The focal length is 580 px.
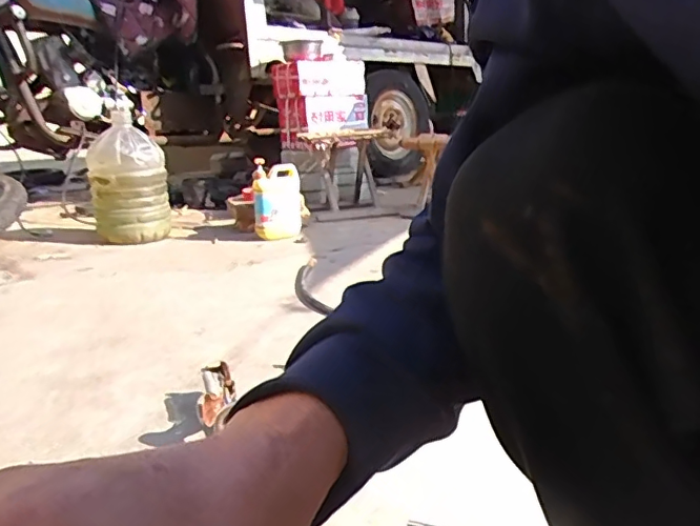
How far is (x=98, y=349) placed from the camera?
1047 millimetres

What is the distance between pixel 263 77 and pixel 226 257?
1090 millimetres

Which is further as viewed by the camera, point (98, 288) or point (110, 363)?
point (98, 288)

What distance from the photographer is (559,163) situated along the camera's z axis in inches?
8.41

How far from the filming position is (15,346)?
1.056 meters

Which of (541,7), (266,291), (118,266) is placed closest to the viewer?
(541,7)

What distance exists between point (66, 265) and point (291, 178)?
2.282ft

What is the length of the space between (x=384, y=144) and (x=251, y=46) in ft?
2.530

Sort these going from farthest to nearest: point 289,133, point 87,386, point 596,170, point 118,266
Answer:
1. point 289,133
2. point 118,266
3. point 87,386
4. point 596,170

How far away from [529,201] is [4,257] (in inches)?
63.87

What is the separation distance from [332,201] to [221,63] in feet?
2.389

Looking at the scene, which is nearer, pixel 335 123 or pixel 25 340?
pixel 25 340

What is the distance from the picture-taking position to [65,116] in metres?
2.410

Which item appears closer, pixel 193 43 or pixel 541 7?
pixel 541 7

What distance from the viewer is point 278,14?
2596mm

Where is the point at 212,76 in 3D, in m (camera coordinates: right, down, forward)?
(-0.568, -0.774, 2.474)

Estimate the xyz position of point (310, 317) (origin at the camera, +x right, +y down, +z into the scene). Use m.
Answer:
(-0.081, 0.113, 1.213)

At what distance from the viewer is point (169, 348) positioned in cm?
106.3

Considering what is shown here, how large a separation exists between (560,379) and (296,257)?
1.407 metres

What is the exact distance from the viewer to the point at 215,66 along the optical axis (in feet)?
7.885

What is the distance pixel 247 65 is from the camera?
2.328 metres

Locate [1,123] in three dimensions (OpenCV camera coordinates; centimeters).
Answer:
(-126.8, -50.6, 219.4)

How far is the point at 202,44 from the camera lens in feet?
7.929
